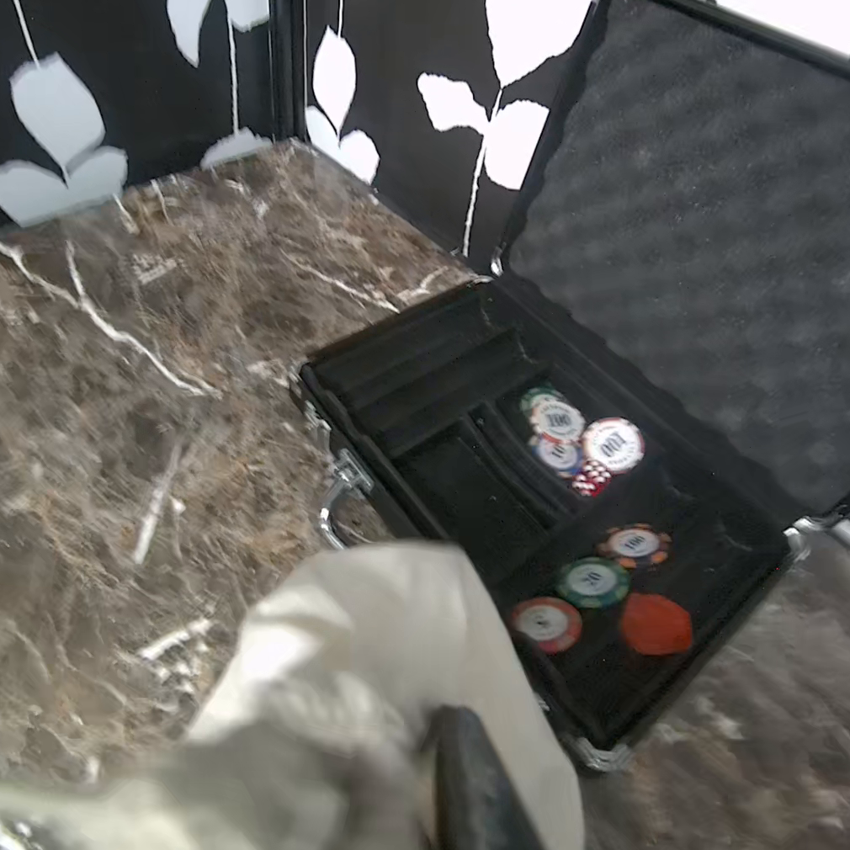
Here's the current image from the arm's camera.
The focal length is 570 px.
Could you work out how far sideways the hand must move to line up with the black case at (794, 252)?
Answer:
24.3 centimeters to the right
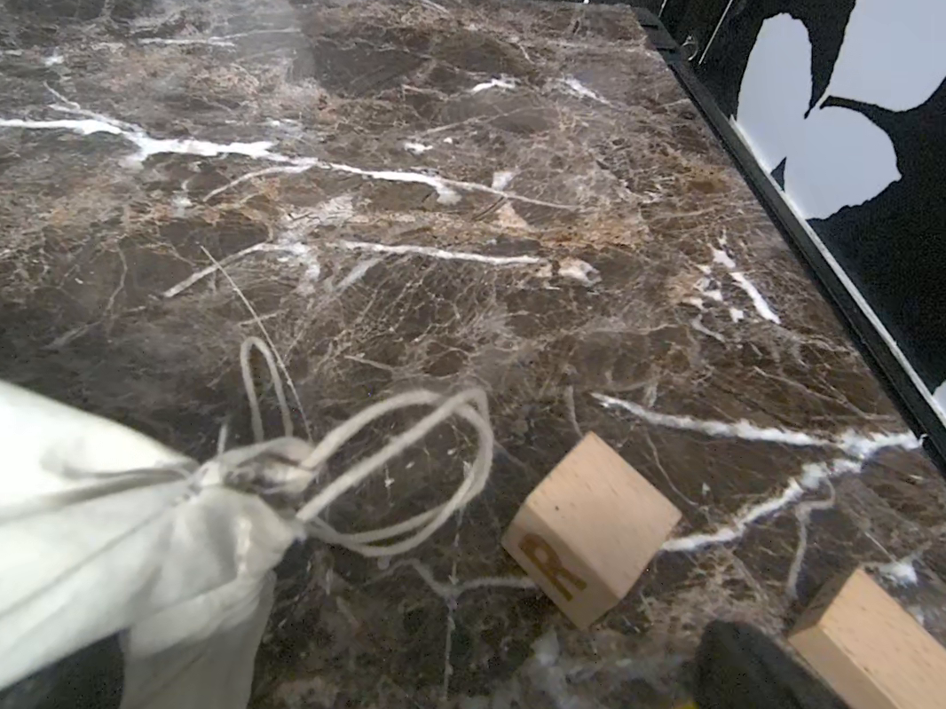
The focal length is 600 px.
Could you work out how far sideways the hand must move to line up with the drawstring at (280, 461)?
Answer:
3.8 centimeters to the left
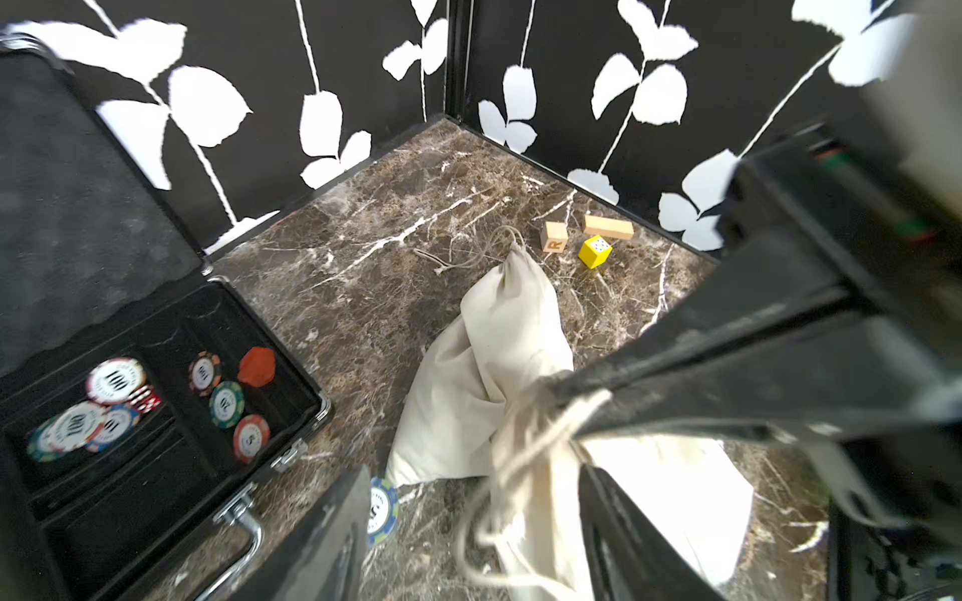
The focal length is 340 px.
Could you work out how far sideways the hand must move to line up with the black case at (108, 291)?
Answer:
34.4 centimeters to the left
